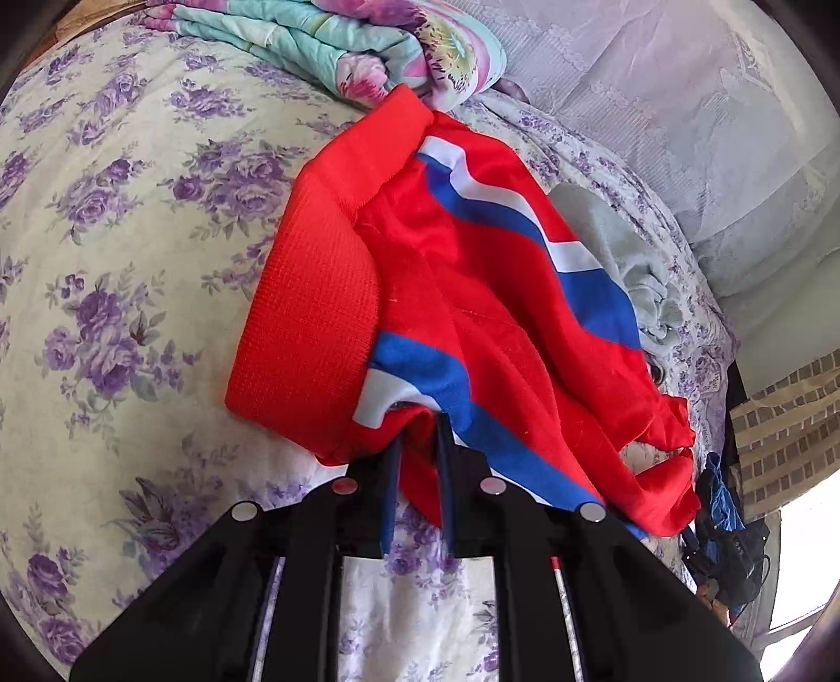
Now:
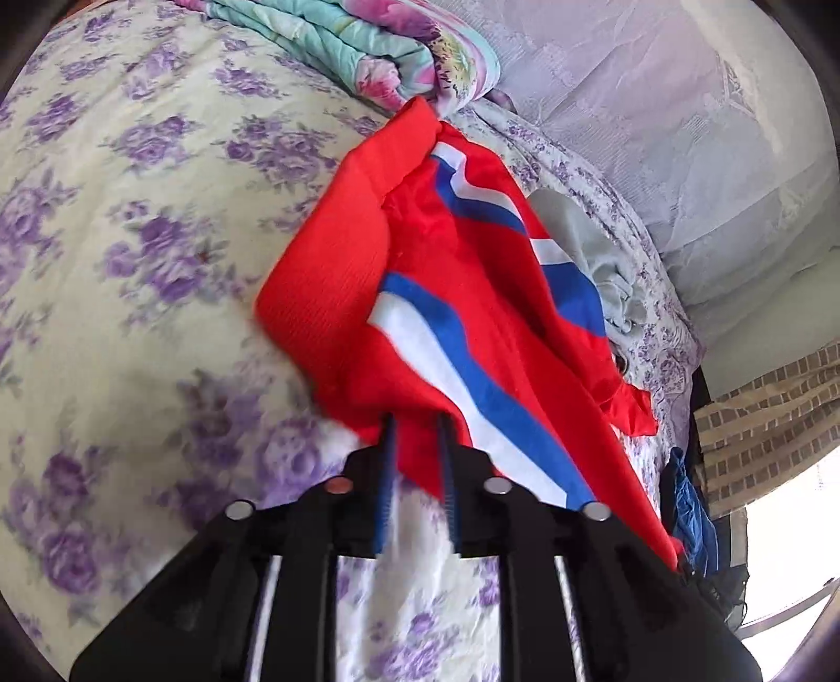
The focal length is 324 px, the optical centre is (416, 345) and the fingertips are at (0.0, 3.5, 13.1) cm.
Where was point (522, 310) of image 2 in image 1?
[537, 335]
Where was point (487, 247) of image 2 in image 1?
[494, 259]
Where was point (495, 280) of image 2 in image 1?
[505, 300]
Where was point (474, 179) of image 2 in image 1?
[481, 176]
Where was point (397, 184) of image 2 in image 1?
[372, 195]
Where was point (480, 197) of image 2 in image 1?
[487, 197]
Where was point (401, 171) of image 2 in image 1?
[376, 179]
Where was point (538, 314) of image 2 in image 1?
[559, 335]
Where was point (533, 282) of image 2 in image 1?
[552, 296]
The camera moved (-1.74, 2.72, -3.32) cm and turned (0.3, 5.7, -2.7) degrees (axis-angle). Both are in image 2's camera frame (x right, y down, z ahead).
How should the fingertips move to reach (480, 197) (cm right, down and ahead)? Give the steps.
In image 1: (487, 197)
Lens distortion: small
Without the rotation = (487, 197) rotated by (-0.3, -5.7, 2.7) degrees = (460, 204)
Shift in x = 460 − 480 = -20 px
Pixels from centre = 460 − 416 = 44 px
Depth = (focal length × move right − pixels from centre × move ahead) ÷ shift = (324 × (-1.74) − 44 × (-3.32)) ÷ (-20) = (-563.76 − (-146.08)) ÷ (-20) = -417.68 ÷ (-20) = 20.9 cm
Right of the camera ≈ 4.5 cm
Down from the camera ≈ -10.5 cm
From the fingertips = (right, down, depth) − fingertips = (4.5, -10.5, 20.9) − (0.0, 3.5, 13.1) = (4.5, -14.0, 7.8) cm
Would closing now pinch that exact spot? no
